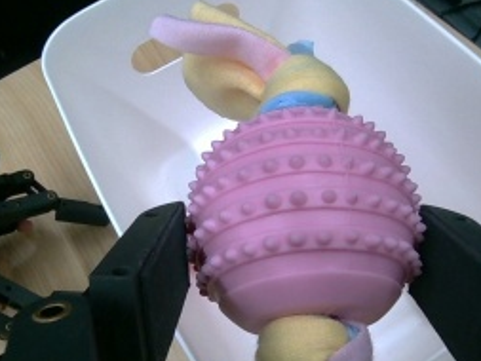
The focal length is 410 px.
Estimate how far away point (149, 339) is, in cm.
7.3
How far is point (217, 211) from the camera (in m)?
0.09
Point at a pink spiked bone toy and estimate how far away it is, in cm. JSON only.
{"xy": [305, 225], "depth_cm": 7.7}
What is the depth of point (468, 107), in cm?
21.5
